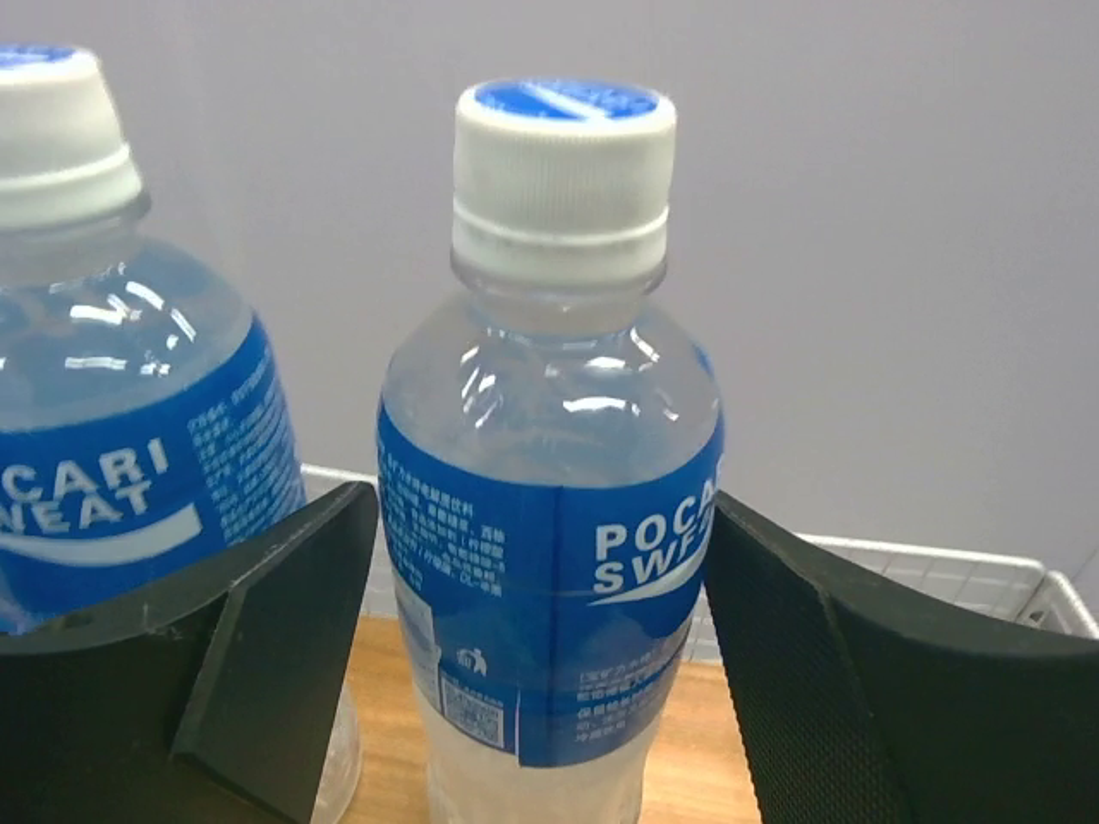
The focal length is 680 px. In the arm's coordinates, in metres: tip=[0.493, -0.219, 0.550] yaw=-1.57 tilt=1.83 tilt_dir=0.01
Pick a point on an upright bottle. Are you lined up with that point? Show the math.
Upright bottle: pixel (546, 515)
Going straight down, the gripper lands at: (529, 499)
Offset right in the picture ≈ 0.001 m
Offset up in the picture ≈ -0.040 m
Picture right, in the arm's axes = (cos(yaw), sin(yaw)) = (cos(-1.57), sin(-1.57)) = (0.001, -1.000)
Picture up, in the arm's axes = (-sin(yaw), cos(yaw)) = (1.000, 0.001)
Move = offset right × picture right + offset up × picture up = 0.001 × (0.001, -1.000) + (-0.040) × (1.000, 0.001) = (-0.040, -0.001) m
Target = tip + move = (0.493, -0.219) + (-0.040, -0.001) = (0.453, -0.220) m
Distance to move = √((-0.040)² + (-0.001)²) = 0.040 m
Lined up (within 0.02 m)? 0.040 ≥ 0.02, so no
